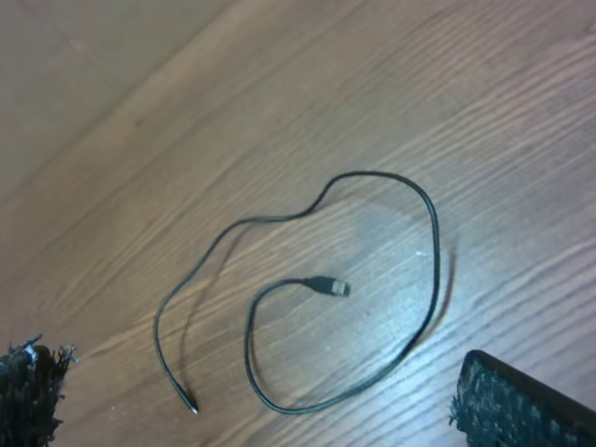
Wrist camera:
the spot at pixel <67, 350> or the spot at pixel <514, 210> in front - the spot at pixel <514, 210>
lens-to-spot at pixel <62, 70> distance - 58.0cm
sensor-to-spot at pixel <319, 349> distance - 40.2cm
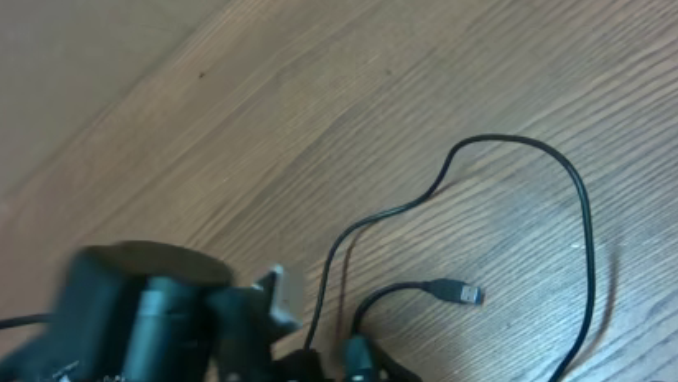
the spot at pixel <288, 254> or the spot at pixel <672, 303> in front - the spot at pixel <672, 303>
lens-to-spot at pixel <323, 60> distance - 55.9cm
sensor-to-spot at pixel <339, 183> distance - 49.6cm
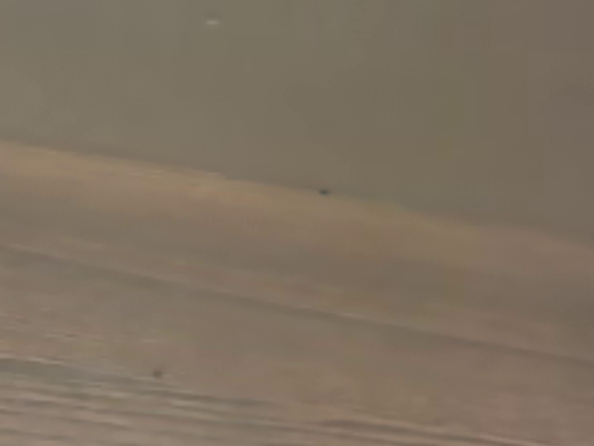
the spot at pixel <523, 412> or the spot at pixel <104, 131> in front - the spot at pixel <523, 412>
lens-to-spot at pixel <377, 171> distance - 65.1cm
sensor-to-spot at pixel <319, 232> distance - 59.1cm
